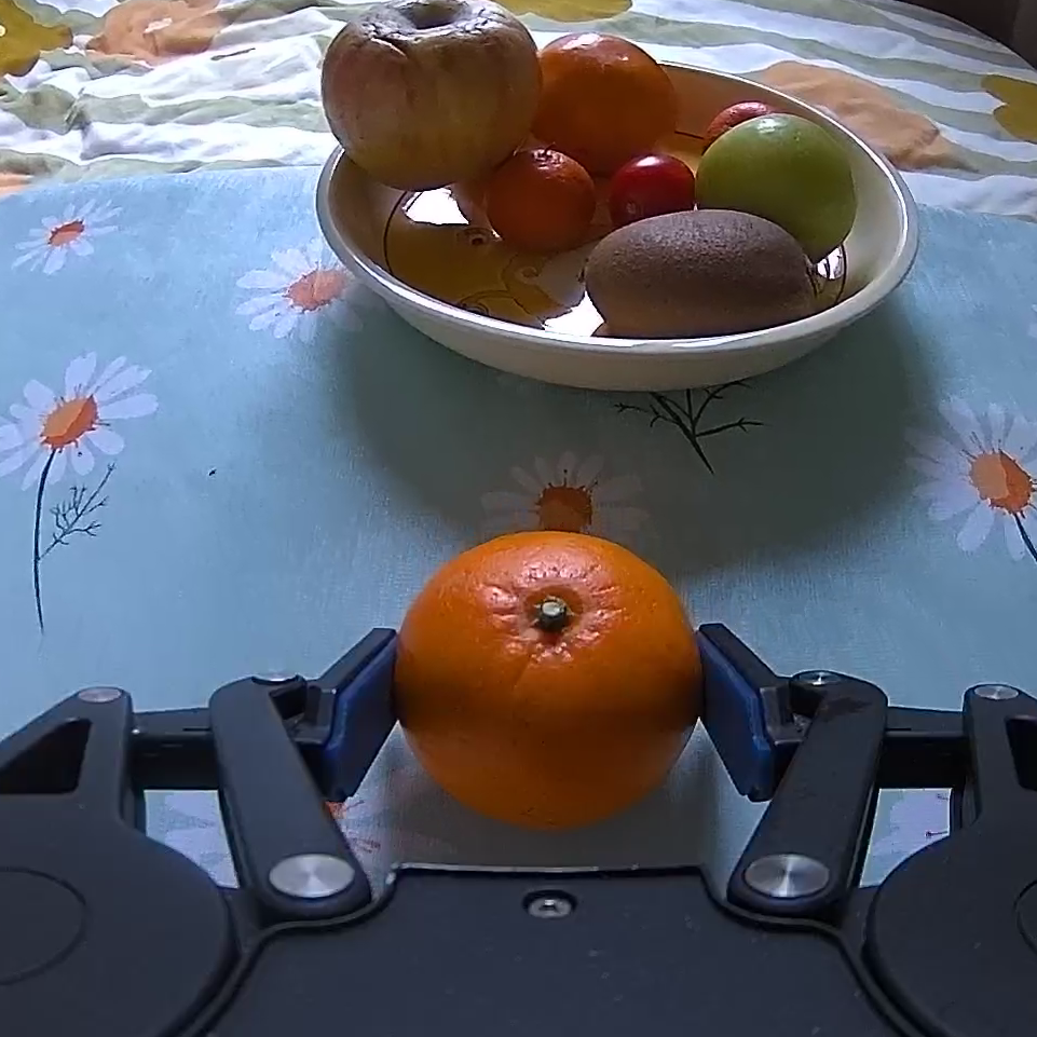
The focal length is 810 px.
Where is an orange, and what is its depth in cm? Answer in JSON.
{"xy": [547, 677], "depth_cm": 12.0}
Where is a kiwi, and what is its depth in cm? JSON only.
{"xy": [699, 273], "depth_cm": 21.0}
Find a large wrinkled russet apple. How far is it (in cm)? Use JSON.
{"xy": [431, 86], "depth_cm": 21.6}
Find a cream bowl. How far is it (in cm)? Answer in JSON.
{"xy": [881, 232], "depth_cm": 24.5}
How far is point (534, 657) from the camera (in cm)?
12.1
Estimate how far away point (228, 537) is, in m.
0.20
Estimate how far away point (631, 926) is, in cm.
5.7
